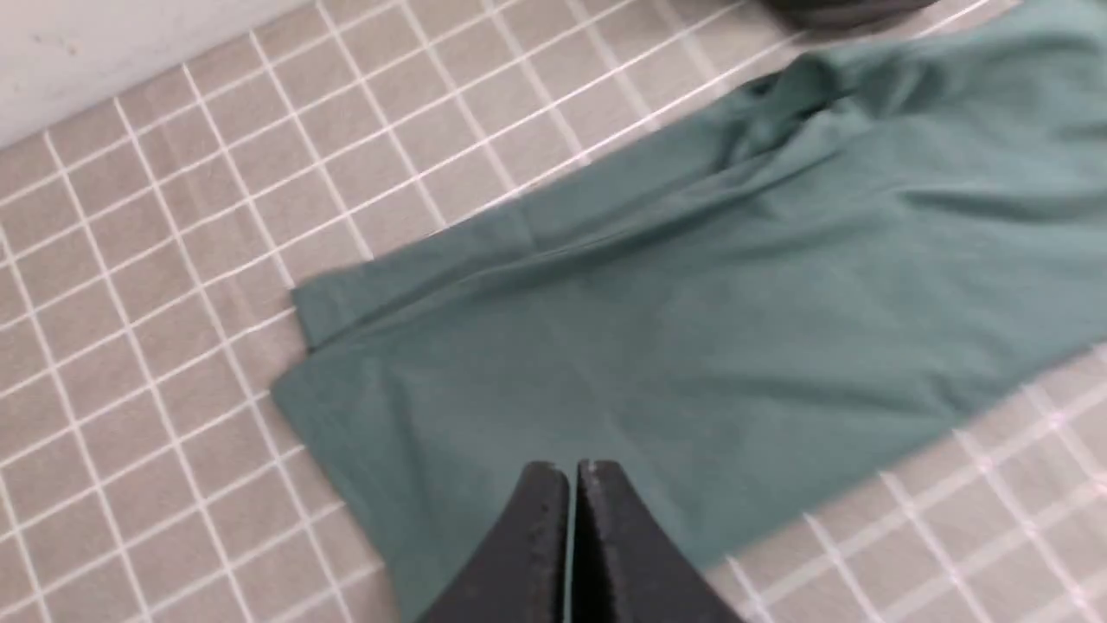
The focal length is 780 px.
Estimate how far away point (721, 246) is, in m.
0.457
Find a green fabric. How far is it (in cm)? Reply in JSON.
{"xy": [736, 314], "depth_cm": 45.0}
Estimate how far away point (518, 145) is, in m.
0.479
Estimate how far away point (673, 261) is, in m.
0.455
